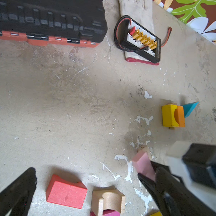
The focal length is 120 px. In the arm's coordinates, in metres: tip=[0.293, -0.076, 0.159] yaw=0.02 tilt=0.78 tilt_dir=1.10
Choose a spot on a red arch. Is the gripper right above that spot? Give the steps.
Red arch: pixel (66, 192)
Going straight down, the gripper lands at: (60, 152)
Gap right in the image ≈ 0.007 m
Gap up in the image ≈ -0.056 m
Image right, in the arm's axes = (cos(yaw), sin(yaw)) = (cos(0.02), sin(0.02)) = (1.000, 0.020)
Image up, in the arm's axes = (-sin(yaw), cos(yaw)) = (-0.020, 1.000)
Move = gap right · image right + gap up · image up = 0.007 · (1.000, 0.020) + (-0.056) · (-0.020, 1.000) = (0.008, -0.056) m
Target = tip + move = (0.293, -0.076) + (0.008, -0.056) = (0.301, -0.132) m
Length of the move = √(0.008² + (-0.056)²) = 0.057 m
Lined up (within 0.02 m)? 0.057 ≥ 0.02, so no
